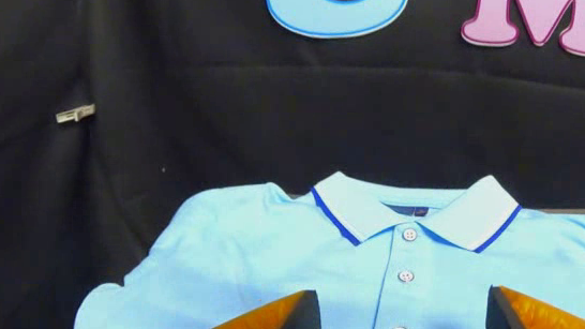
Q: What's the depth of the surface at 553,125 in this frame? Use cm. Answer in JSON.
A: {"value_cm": 57.3}
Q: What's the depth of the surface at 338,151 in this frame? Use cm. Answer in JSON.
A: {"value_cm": 76.1}
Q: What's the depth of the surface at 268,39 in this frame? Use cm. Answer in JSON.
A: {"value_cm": 66.0}
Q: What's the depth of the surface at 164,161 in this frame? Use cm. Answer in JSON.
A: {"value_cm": 89.8}
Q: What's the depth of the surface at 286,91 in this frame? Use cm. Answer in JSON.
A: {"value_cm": 71.4}
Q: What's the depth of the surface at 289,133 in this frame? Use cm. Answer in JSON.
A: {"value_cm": 76.8}
